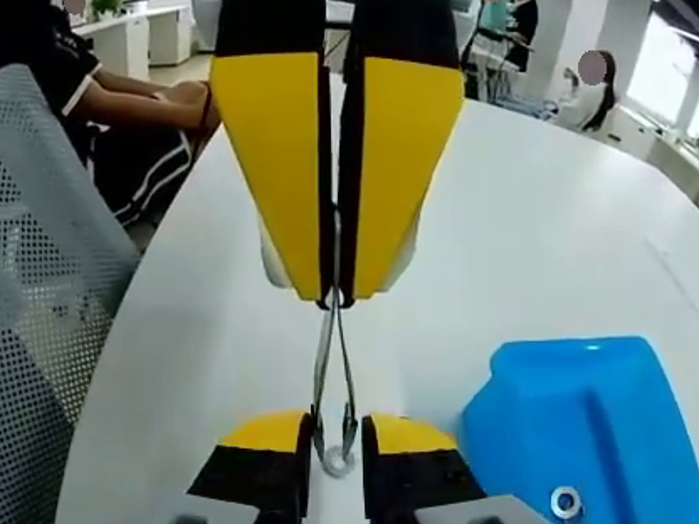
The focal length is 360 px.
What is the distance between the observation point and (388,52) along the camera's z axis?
0.199ft

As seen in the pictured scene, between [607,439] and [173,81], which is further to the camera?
[173,81]

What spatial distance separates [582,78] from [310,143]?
7.500 feet

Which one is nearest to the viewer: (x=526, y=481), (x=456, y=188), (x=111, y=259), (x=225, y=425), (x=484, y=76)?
(x=526, y=481)

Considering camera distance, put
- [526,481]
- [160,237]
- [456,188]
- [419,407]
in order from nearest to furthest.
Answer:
[526,481], [419,407], [160,237], [456,188]

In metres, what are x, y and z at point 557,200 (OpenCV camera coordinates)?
(0.259, -0.075, 0.386)

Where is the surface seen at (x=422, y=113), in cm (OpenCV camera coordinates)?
(1.4, -2.8, 6.2)

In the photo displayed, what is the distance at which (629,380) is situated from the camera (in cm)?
15.8

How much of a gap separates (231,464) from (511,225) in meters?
0.32

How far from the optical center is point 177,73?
3066 millimetres

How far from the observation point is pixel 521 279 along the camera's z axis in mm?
261

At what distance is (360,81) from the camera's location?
0.06m

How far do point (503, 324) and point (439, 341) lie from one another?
0.05 m

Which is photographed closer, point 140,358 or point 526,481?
point 526,481

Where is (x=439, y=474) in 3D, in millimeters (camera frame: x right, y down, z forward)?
(21, 50, 71)

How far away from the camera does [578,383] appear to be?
0.561 feet

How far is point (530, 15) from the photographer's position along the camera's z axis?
1954mm

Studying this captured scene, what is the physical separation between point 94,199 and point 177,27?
13.730 feet

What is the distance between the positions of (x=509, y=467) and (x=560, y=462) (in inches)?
2.66

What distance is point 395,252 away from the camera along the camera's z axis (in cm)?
6.8

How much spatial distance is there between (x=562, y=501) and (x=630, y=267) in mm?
298

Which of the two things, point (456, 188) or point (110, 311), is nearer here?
point (110, 311)

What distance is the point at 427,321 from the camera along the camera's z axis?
0.707 feet
